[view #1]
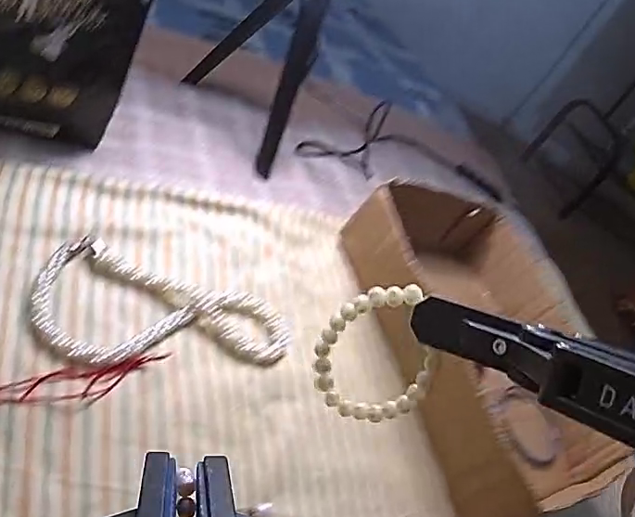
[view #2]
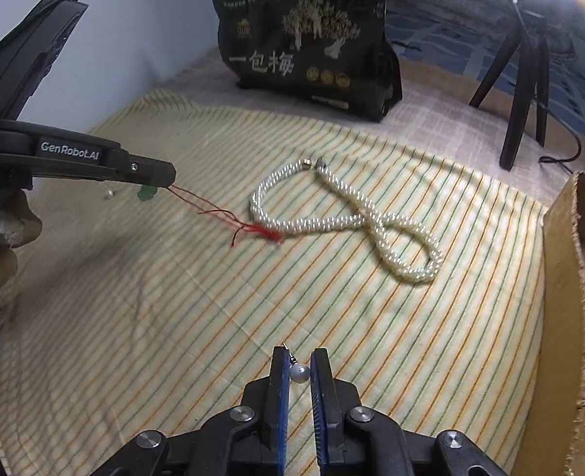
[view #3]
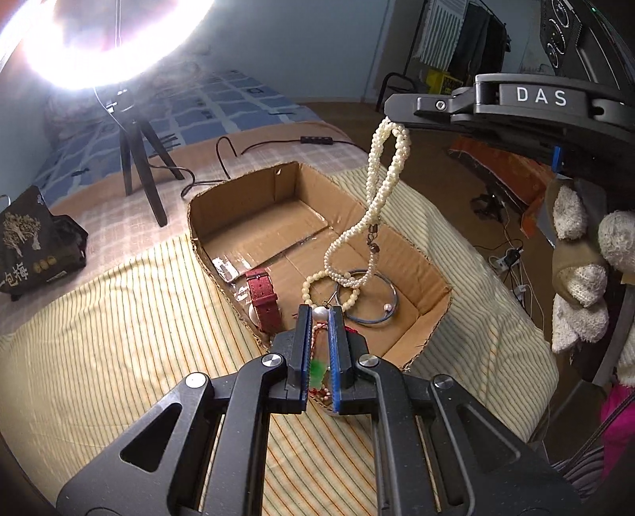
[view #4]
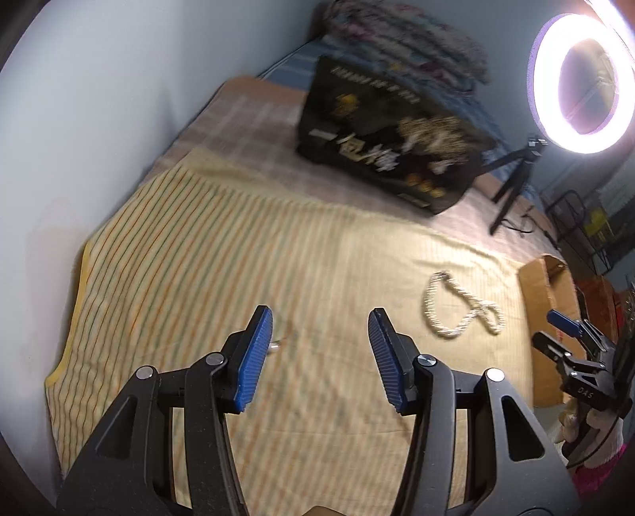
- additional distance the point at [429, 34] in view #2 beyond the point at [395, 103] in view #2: 0.27 m
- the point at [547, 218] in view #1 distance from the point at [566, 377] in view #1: 1.90 m
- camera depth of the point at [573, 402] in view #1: 0.15 m
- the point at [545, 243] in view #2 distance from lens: 0.18 m
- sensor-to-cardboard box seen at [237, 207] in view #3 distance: 0.30 m
